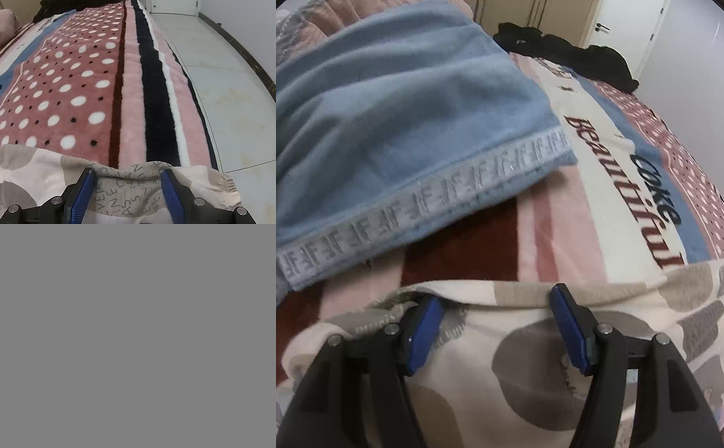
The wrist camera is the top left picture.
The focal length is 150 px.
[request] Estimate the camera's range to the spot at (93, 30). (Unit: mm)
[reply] 373
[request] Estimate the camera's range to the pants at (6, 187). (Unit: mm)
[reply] 107
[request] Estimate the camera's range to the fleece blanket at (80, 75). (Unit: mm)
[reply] 230
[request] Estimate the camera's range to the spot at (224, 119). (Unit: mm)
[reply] 824
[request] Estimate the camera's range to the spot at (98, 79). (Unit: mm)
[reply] 219
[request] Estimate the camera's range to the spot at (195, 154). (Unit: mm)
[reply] 152
